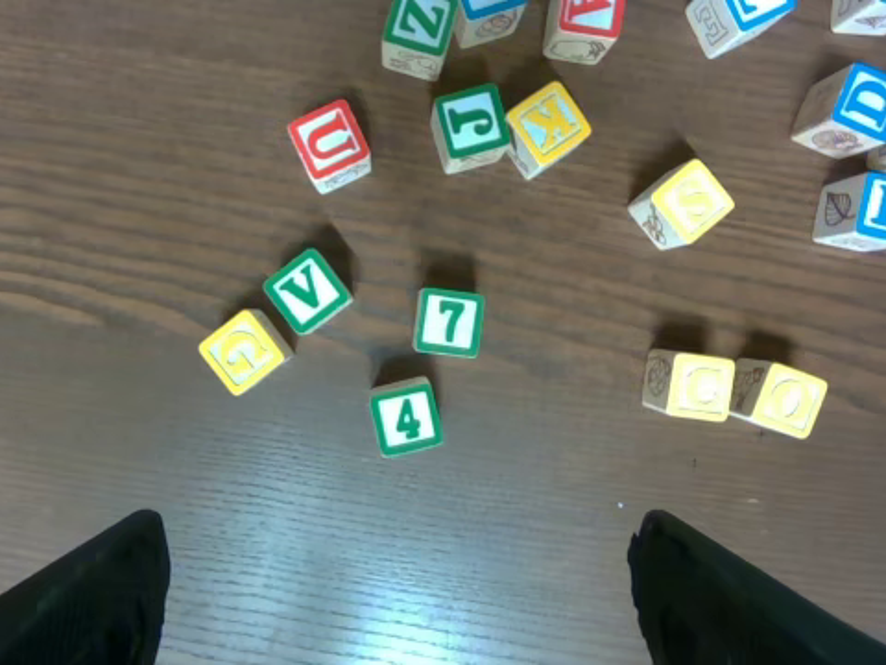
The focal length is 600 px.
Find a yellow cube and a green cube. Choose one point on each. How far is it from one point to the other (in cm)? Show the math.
Yellow cube: pixel (246, 350), depth ≈ 28.0 cm
Green cube: pixel (307, 292), depth ≈ 27.9 cm
Difference across the image ≈ 3.9 cm
Depth difference = 28.0 - 27.9 = 0.1 cm
Straight-line distance = √(difference across the image² + depth difference²) = √(3.9² + 0.1²) = 3.9 cm
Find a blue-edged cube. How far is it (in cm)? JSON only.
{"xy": [868, 220], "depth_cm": 28.1}
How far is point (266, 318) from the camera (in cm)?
28.7
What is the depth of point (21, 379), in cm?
30.9
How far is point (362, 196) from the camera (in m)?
0.308
